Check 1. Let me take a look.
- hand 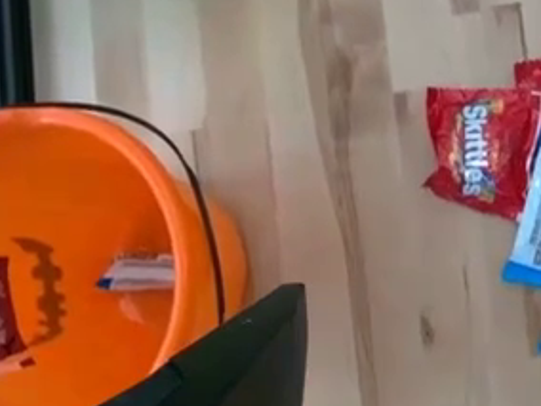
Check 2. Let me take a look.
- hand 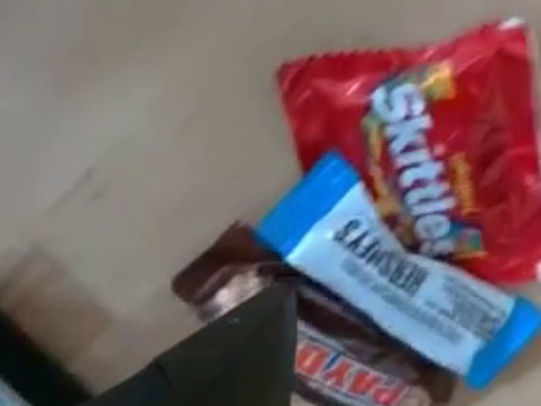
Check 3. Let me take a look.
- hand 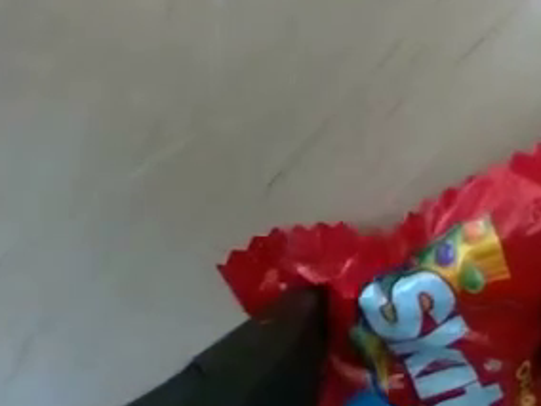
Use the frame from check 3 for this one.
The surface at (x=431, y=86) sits 0.090 m from the camera.
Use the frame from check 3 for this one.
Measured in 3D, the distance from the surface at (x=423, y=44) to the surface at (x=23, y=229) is 0.072 m.
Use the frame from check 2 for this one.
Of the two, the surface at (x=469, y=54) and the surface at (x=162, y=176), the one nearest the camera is the surface at (x=469, y=54).
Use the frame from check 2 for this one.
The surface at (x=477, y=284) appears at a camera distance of 0.181 m.
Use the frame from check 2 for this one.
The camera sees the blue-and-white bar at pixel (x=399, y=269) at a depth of 0.176 m.
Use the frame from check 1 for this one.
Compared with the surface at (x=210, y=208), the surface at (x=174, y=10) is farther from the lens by 0.066 m.
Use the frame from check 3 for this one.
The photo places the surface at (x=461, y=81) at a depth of 0.089 m.
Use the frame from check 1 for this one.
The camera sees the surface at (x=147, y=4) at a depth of 0.472 m.
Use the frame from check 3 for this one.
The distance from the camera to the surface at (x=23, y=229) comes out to 0.111 m.
